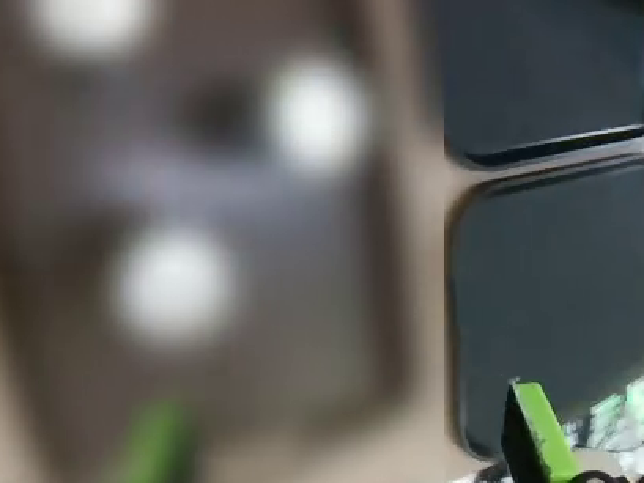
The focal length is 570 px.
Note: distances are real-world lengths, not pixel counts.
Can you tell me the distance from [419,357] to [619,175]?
0.300m

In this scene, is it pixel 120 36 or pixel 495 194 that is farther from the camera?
pixel 495 194

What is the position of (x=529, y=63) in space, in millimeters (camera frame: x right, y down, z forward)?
(187, -160, 471)

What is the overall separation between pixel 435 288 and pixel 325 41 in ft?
0.702

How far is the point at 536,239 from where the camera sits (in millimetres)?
500

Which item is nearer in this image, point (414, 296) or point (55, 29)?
point (55, 29)

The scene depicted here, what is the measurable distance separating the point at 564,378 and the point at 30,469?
0.505 metres

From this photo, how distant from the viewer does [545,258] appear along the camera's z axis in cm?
50.9

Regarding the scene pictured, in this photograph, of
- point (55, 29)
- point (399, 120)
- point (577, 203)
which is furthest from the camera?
point (577, 203)

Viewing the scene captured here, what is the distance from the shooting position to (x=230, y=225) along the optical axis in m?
0.377

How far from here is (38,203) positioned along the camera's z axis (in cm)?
32.1

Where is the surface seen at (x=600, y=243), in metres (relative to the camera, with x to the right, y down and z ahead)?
(0.290, 0.001, 0.544)

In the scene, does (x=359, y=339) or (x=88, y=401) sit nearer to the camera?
(x=88, y=401)

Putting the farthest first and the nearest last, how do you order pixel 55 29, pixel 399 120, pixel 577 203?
1. pixel 577 203
2. pixel 399 120
3. pixel 55 29

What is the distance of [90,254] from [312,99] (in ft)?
0.600

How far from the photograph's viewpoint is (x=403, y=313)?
0.447 meters

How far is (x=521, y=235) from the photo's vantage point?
49.0 centimetres

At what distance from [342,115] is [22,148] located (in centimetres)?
21.9

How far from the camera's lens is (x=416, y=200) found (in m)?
0.438

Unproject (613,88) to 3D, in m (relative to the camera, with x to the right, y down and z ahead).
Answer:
(0.303, -0.160, 0.526)

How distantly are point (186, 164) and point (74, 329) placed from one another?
130mm

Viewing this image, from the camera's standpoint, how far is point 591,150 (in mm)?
520

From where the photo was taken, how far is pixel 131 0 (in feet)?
1.072
